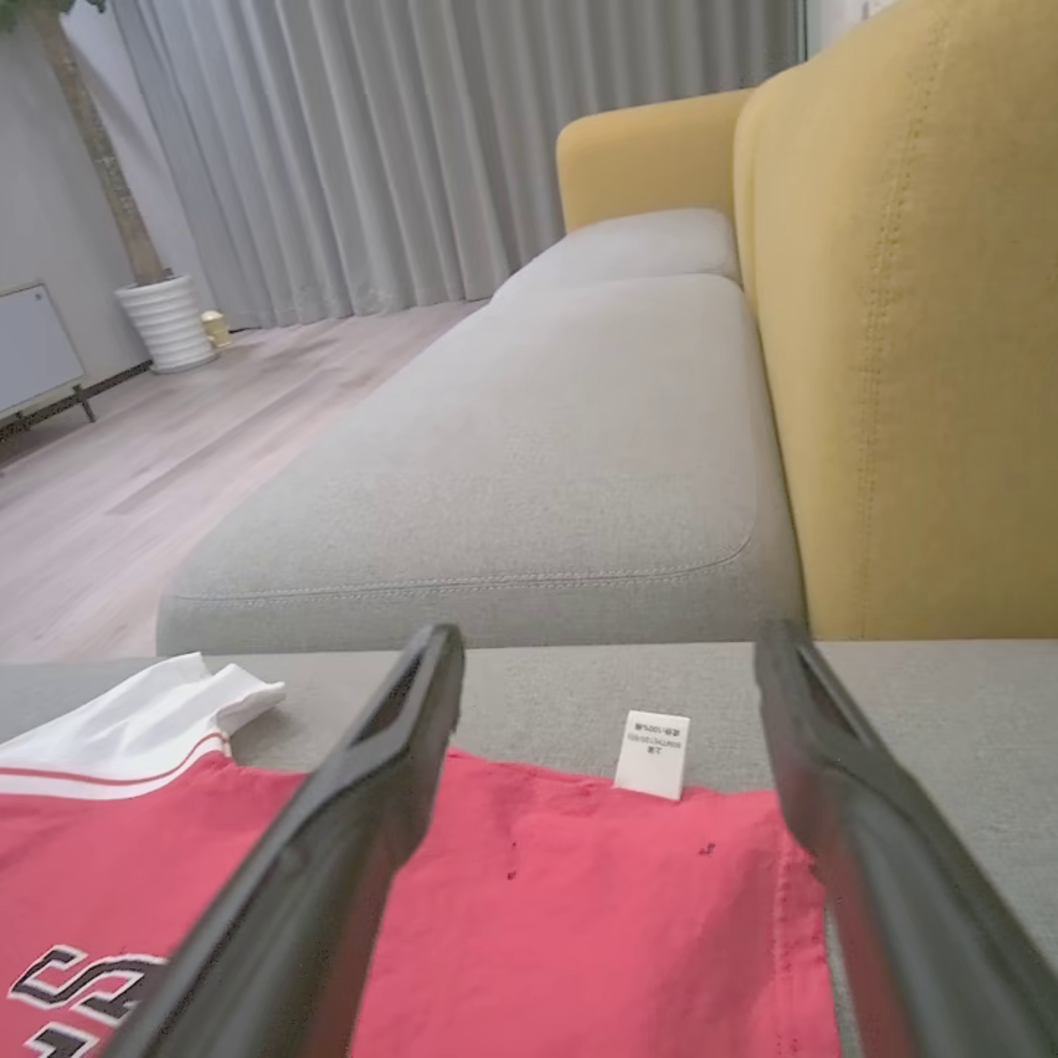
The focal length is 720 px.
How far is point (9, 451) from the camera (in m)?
2.46
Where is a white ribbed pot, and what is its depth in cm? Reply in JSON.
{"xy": [163, 310], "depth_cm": 308.0}
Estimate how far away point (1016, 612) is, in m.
0.44
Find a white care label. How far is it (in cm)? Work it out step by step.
Location: (653, 732)
Edges: (647, 792), (660, 714)
Span in pixels = √((660 - 647)² + (792 - 714)²) = 79 px
True span ≈ 3.0 cm
Depth = focal length · true span / span in pixels = 720 · 3.0 / 79 = 27.3 cm
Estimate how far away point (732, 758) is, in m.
0.31
